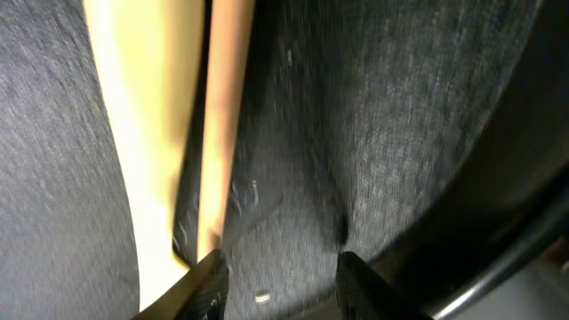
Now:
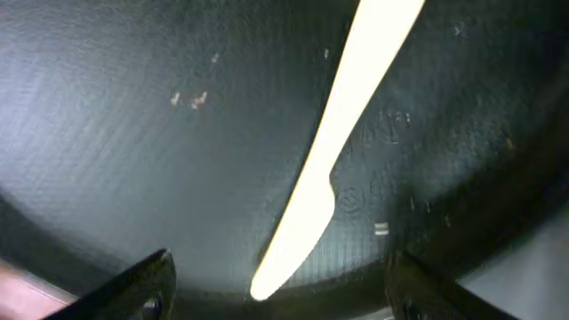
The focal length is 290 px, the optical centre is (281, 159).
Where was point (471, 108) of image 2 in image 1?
[356, 171]
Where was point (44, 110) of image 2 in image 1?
out of view
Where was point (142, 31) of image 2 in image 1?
out of view
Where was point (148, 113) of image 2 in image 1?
out of view
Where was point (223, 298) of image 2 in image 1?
out of view
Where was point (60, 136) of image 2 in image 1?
out of view
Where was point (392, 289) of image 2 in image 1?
on the gripper
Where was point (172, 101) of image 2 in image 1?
out of view
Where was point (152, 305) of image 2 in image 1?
on the gripper
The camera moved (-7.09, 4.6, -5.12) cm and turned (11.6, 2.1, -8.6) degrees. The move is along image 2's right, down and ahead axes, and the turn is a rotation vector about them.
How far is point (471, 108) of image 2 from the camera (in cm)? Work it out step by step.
Same point in image 1: (356, 171)
Lens distortion: small
Corrected for the turn = (356, 171) rotated by (-11.6, -2.1, 8.6) degrees = (340, 241)
Shift in y = 241 - 108 = 133 px
Pixels from centre = 241 - 159 = 82 px
Depth = (focal length · move down - pixels from centre · move ahead) / shift = (290 · 4.6 - 82 · (-5.12)) / 133 = (1334 - (-419.84)) / 133 = 1753.84 / 133 = 13.2 cm
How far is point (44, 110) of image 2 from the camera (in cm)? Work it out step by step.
Same point in image 1: out of view, so can't triangulate
Depth by eye ≈ 15.8 cm
